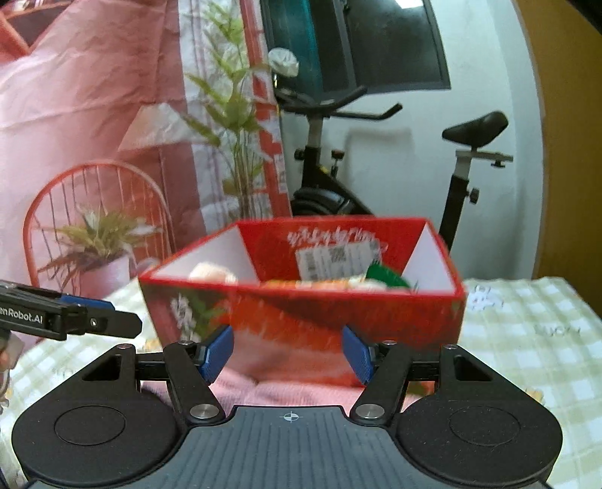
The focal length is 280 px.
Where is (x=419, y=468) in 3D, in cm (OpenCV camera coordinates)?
(2.5, 3.8, 3.8)

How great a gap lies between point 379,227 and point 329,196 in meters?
0.754

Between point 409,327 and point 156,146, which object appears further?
point 156,146

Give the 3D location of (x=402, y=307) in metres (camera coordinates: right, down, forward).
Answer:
(0.079, 0.031, 0.181)

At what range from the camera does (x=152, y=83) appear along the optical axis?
1.940ft

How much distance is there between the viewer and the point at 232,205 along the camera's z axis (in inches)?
35.59

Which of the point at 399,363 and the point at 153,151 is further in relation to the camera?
the point at 153,151

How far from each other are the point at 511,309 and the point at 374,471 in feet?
1.444

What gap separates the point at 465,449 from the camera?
3.8 cm

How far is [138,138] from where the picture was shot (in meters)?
0.607

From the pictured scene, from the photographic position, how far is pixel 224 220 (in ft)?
2.915

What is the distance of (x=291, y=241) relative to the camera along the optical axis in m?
0.444

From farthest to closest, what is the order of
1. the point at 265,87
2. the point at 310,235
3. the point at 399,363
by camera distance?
the point at 265,87
the point at 310,235
the point at 399,363

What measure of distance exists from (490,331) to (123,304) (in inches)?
25.21

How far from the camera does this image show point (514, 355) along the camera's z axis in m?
0.242

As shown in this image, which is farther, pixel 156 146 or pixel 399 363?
pixel 156 146

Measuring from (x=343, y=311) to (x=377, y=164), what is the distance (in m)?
1.197

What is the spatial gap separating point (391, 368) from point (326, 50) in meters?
1.765

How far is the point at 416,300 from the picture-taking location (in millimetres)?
176

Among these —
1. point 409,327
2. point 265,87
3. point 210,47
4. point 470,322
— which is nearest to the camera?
point 409,327

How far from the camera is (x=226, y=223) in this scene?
0.898m

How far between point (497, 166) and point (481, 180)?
29.2 centimetres

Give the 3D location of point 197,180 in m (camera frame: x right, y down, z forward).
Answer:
(-0.269, -0.244, 0.784)
